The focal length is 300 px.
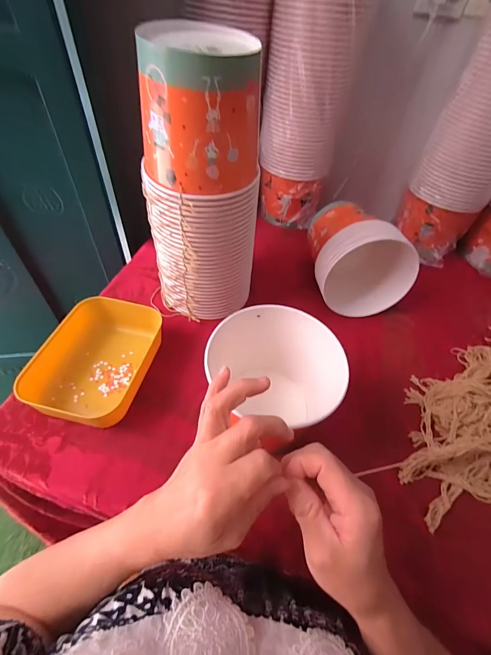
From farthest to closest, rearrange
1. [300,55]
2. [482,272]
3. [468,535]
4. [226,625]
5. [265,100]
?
[482,272]
[265,100]
[300,55]
[468,535]
[226,625]

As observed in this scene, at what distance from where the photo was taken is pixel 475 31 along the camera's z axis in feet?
1.752

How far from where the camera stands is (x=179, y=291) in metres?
0.515

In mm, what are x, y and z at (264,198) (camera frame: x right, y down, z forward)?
(48, -325, 758)

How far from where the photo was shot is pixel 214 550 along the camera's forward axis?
213 mm

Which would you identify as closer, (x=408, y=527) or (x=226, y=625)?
(x=226, y=625)

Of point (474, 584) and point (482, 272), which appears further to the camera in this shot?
point (482, 272)

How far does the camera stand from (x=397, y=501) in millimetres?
382

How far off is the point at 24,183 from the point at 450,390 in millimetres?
821

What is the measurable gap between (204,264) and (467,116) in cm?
53.8

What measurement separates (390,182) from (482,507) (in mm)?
686

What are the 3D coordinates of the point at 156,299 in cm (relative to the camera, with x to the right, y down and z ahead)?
(-17.2, -5.3, 57.8)

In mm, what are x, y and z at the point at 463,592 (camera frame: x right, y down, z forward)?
(236, 287, 326)

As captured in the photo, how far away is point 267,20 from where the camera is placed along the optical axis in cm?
54.2

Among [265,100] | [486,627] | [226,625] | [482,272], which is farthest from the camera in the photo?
[482,272]

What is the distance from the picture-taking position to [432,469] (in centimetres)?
40.7

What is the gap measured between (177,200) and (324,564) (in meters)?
0.398

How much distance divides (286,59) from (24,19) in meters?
0.392

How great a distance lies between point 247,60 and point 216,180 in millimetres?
116

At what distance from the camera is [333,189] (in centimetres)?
78.5

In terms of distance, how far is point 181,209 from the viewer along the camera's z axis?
389mm

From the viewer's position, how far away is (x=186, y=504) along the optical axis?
0.217 metres

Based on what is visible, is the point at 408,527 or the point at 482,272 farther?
the point at 482,272
